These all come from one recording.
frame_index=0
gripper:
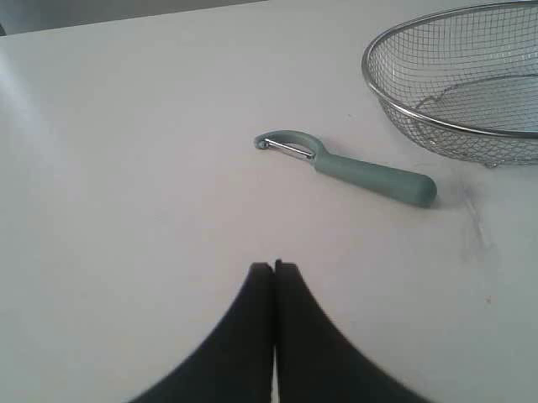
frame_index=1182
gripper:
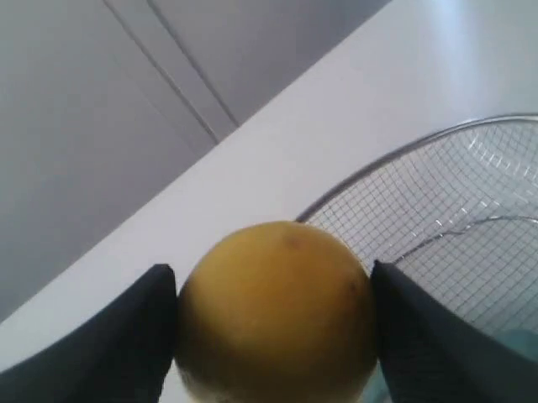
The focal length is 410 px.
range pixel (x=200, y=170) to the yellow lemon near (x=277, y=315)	45.8 cm.
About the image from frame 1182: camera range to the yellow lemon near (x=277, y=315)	9.6 cm.
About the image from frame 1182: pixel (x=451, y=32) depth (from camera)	44.7 cm.
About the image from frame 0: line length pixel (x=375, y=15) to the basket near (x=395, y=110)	30.7 cm.
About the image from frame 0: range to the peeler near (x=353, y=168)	32.5 cm.
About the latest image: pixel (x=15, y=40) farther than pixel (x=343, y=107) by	14.2 cm.
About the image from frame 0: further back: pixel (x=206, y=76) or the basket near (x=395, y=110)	Pixel (x=206, y=76).
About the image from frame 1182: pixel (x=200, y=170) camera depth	54.3 cm.
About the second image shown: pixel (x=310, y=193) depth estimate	39.9 cm.
